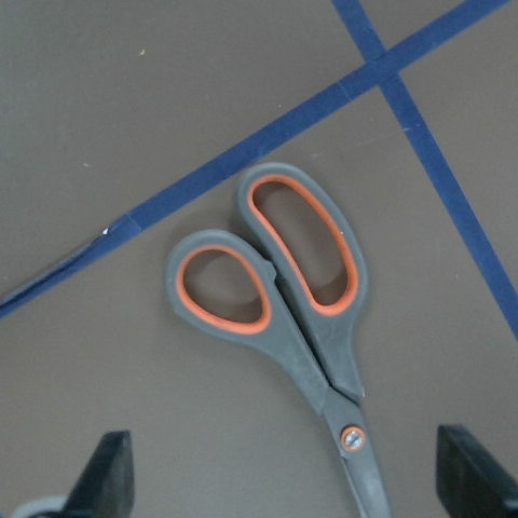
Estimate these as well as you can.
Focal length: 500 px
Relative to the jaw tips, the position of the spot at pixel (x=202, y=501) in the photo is lower.
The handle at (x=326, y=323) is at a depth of 8.1 inches.
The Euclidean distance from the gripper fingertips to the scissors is 2.3 inches.
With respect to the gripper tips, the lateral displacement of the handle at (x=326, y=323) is 0.8 inches right.
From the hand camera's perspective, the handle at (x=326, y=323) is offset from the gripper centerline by 1.1 inches up.
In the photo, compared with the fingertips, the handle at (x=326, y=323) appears higher.
